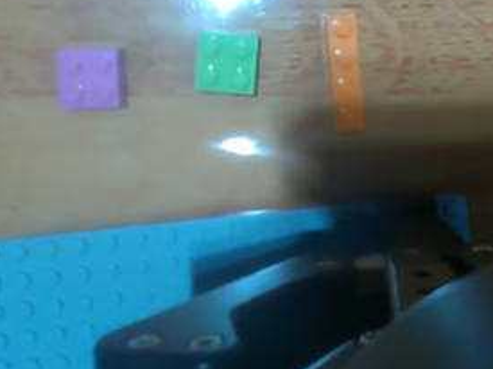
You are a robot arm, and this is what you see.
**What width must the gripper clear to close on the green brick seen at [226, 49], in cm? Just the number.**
1.6

